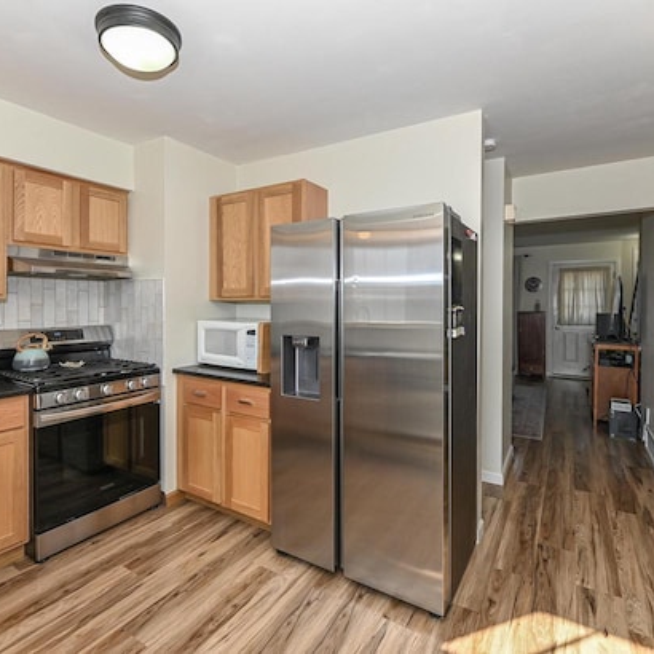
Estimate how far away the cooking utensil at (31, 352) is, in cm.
286.7
